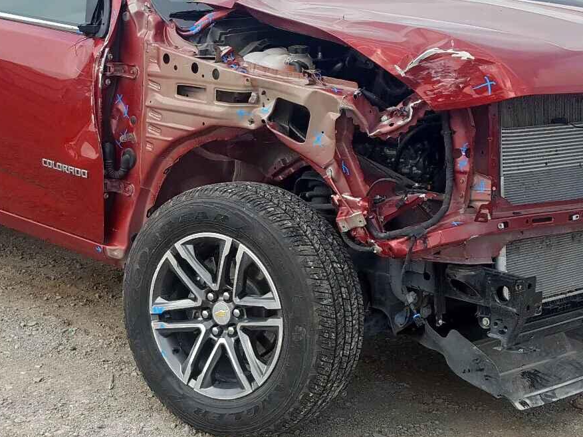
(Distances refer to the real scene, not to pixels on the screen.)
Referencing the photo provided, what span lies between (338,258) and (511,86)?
2.57ft

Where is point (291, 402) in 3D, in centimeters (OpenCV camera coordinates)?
(0, 60, 318)

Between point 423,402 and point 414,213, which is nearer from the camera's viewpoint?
point 414,213

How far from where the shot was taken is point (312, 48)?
3.50 metres

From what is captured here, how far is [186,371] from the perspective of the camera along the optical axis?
344 cm

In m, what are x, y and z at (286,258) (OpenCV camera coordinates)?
(-0.02, 0.13, 3.11)

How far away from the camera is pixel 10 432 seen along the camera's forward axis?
11.2 ft

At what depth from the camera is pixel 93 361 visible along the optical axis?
407cm

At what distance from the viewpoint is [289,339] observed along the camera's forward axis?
3.15 metres

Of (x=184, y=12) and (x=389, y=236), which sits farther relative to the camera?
(x=184, y=12)

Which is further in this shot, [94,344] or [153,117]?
[94,344]

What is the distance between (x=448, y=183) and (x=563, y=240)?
58 cm

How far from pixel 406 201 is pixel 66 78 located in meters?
1.46

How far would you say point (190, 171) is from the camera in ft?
12.4

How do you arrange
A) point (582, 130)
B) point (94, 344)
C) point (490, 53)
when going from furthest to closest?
point (94, 344) → point (582, 130) → point (490, 53)

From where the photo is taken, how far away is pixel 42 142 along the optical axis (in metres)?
3.85

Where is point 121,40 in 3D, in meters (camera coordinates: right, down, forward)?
(-0.65, -0.69, 3.63)

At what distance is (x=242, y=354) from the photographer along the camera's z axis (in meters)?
3.36

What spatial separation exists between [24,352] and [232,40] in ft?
5.51

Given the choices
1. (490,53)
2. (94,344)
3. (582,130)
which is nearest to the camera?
(490,53)

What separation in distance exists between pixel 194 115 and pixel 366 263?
0.80 metres

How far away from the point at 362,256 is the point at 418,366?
1011mm

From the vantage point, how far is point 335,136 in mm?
3055
